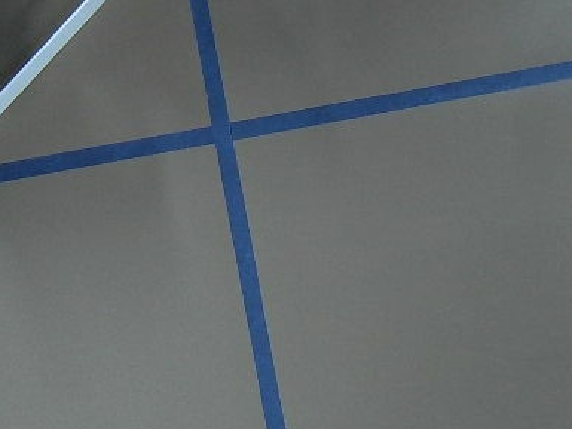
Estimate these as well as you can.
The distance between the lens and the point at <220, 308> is 15 inches.
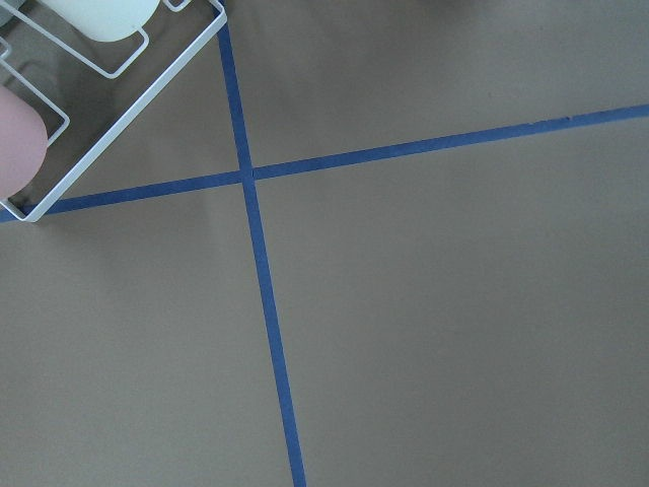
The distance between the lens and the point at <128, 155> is 15 inches.
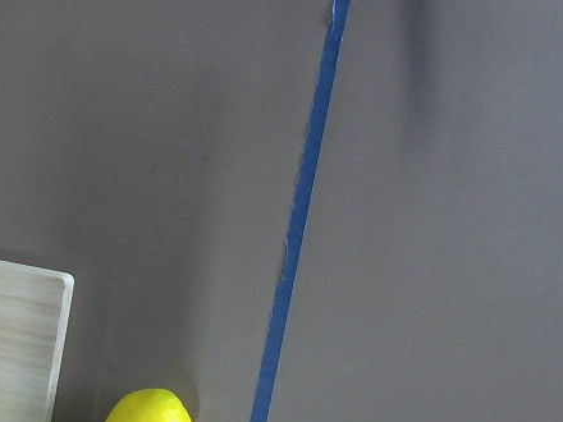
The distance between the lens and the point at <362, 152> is 14 inches.
